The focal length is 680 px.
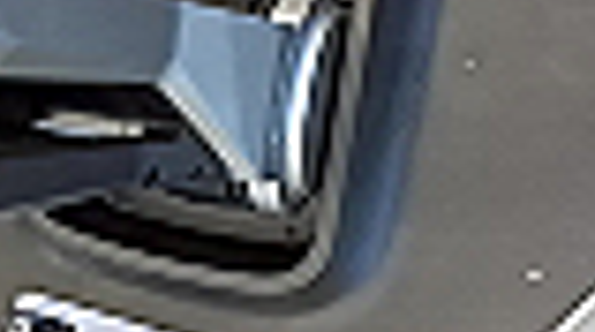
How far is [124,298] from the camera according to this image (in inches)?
17.24

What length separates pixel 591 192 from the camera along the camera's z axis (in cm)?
35.7

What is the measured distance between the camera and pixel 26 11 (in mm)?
170

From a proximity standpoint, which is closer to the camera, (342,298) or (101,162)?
(101,162)

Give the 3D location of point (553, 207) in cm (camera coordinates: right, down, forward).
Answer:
(12.8, 2.1, 36.0)

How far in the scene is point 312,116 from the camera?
0.33 metres

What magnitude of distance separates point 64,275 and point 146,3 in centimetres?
28.6

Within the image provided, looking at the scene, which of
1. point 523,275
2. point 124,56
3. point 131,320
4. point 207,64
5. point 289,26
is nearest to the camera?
point 124,56

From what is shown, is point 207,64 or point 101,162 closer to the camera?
point 101,162

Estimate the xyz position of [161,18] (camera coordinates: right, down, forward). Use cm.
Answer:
(-4.7, -5.1, 23.3)

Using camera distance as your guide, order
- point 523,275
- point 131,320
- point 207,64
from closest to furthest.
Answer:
point 207,64
point 523,275
point 131,320

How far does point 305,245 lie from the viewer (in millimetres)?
419

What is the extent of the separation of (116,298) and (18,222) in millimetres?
97

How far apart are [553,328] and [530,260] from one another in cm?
3.5

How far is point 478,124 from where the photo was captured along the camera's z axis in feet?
1.21

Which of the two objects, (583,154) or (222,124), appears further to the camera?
(583,154)

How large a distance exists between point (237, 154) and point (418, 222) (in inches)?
4.89

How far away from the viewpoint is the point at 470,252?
0.37 metres

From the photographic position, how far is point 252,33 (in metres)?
0.29

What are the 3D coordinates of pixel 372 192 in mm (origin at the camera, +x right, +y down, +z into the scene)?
(39, 14, 369)

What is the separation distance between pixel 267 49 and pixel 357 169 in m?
0.10

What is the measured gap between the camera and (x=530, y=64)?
36.6cm

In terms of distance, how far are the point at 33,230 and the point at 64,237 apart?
5.3 centimetres
